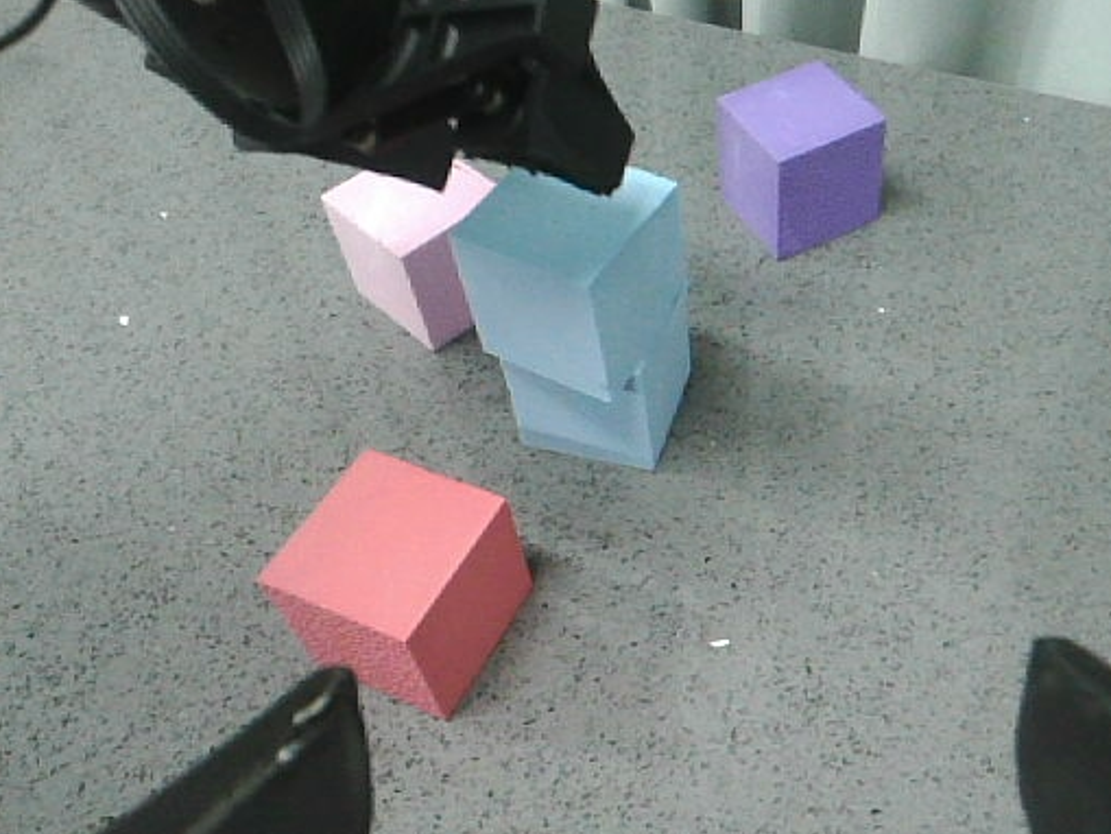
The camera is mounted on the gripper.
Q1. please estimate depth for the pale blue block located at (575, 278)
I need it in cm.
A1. 35.3 cm

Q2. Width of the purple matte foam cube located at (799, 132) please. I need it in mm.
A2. 86 mm

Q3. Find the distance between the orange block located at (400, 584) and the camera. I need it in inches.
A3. 14.0 in

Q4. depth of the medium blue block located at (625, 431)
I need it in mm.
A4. 438 mm

